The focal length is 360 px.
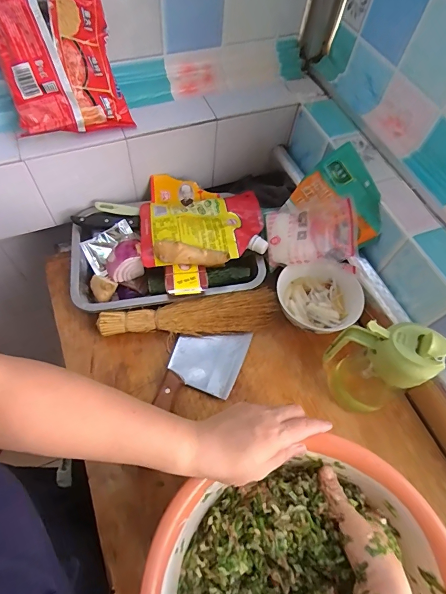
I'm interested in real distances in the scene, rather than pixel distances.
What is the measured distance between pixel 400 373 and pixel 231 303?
232 millimetres

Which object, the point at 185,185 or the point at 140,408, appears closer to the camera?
the point at 140,408

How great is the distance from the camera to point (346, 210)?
0.51 meters

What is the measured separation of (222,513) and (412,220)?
1.419ft

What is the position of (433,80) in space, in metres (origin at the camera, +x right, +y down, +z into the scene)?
(0.274, -0.285, 0.466)

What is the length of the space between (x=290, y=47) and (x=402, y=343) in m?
0.54

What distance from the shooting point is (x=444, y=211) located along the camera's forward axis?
1.609 feet

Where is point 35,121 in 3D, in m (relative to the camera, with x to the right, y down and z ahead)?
(-0.261, -0.245, 0.474)

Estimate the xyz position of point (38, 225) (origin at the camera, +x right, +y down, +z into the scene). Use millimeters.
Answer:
(-321, -125, 605)

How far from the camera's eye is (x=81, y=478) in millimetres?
581

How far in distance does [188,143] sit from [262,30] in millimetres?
225

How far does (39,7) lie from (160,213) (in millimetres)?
310

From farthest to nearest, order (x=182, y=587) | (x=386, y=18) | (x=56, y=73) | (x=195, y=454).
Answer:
(x=386, y=18), (x=56, y=73), (x=182, y=587), (x=195, y=454)

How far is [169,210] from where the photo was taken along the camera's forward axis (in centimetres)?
59.1

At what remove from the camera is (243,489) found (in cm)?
42.7

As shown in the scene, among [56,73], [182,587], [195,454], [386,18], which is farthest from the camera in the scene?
[386,18]

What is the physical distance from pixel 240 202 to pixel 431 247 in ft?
0.96

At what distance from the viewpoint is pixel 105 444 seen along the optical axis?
1.086 feet

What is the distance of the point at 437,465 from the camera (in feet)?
1.65

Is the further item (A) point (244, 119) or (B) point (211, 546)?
(A) point (244, 119)

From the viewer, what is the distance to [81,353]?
1.768 feet

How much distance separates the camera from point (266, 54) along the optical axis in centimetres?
59.8

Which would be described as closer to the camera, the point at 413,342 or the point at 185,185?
the point at 413,342
